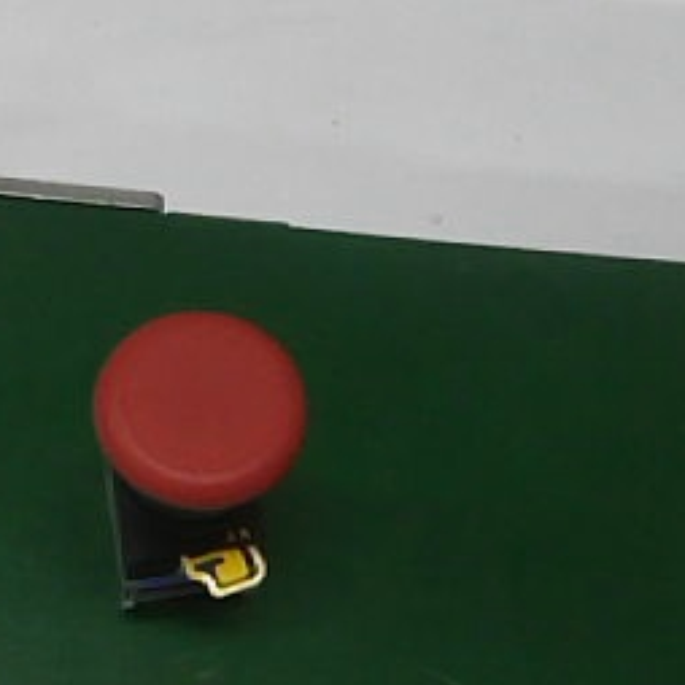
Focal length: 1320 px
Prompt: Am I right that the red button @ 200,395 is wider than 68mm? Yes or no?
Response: No.

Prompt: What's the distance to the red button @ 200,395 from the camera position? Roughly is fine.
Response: 246mm.

